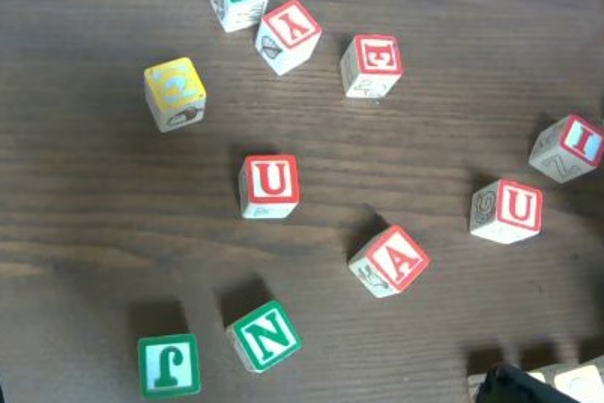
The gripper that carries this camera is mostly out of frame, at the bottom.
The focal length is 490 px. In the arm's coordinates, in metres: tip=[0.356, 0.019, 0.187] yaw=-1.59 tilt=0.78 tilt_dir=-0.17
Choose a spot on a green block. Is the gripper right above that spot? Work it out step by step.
Green block: pixel (167, 352)
Where the gripper would land: (186, 384)
Gap right in the image ≈ -0.010 m
Gap up in the image ≈ 0.016 m
Image right, in the arm's axes = (cos(yaw), sin(yaw)) = (cos(-1.59), sin(-1.59)) = (-0.019, -1.000)
Image up, in the arm's axes = (-sin(yaw), cos(yaw)) = (1.000, -0.019)
Move = gap right × image right + gap up × image up = -0.010 × (-0.019, -1.000) + 0.016 × (1.000, -0.019) = (0.016, 0.010) m
Target = tip + move = (0.356, 0.019) + (0.016, 0.010) = (0.372, 0.029) m
Distance to move = √(0.016² + 0.010²) = 0.019 m
Lined up (within 0.02 m)? 0.019 < 0.02, so yes
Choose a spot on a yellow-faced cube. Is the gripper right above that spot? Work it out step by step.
Yellow-faced cube: pixel (175, 84)
Where the gripper would land: (186, 384)
Gap right in the image ≈ -0.014 m
Gap up in the image ≈ 0.173 m
Image right, in the arm's axes = (cos(yaw), sin(yaw)) = (cos(-1.59), sin(-1.59)) = (-0.019, -1.000)
Image up, in the arm's axes = (-sin(yaw), cos(yaw)) = (1.000, -0.019)
Move = gap right × image right + gap up × image up = -0.014 × (-0.019, -1.000) + 0.173 × (1.000, -0.019) = (0.173, 0.011) m
Target = tip + move = (0.356, 0.019) + (0.173, 0.011) = (0.529, 0.030) m
Distance to move = √(0.173² + 0.011²) = 0.173 m
Lined up (within 0.02 m)? 0.173 ≥ 0.02, so no
